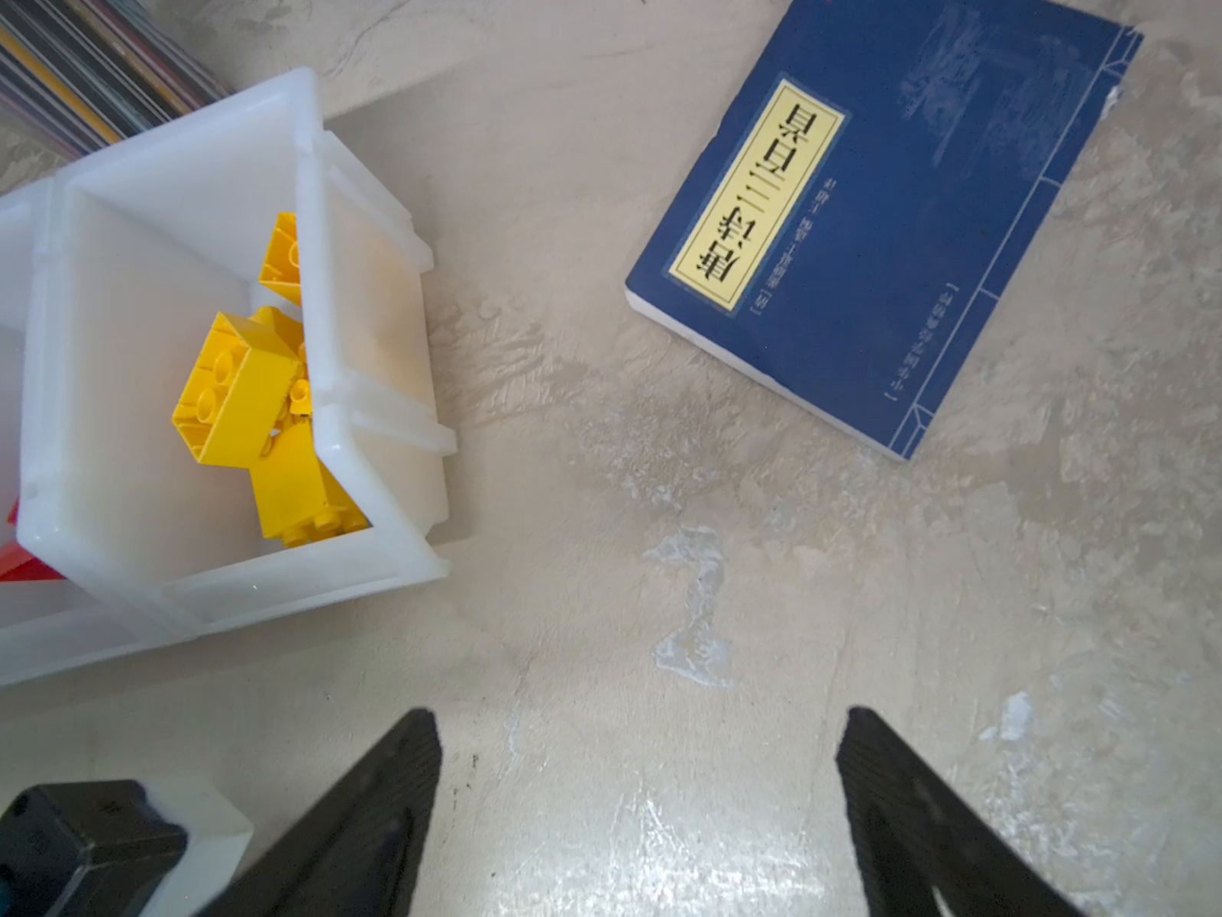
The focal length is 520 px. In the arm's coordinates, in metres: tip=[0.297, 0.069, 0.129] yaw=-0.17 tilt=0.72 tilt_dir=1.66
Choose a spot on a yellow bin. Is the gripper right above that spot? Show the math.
Yellow bin: at (372, 318)
Going straight down, the gripper lands at: (700, 656)
Error right in the picture ≈ -0.116 m
Error up in the picture ≈ 0.121 m
Picture right, in the arm's axes = (cos(yaw), sin(yaw)) = (cos(-0.17), sin(-0.17)) = (0.986, -0.169)
Picture up, in the arm's axes = (-sin(yaw), cos(yaw)) = (0.169, 0.986)
Move = error right × picture right + error up × picture up = -0.116 × (0.986, -0.169) + 0.121 × (0.169, 0.986) = (-0.094, 0.139) m
Target = tip + move = (0.297, 0.069) + (-0.094, 0.139) = (0.203, 0.208) m
Distance to move = √((-0.094)² + 0.139²) = 0.168 m
Lined up (within 0.02 m)? 0.168 ≥ 0.02, so no
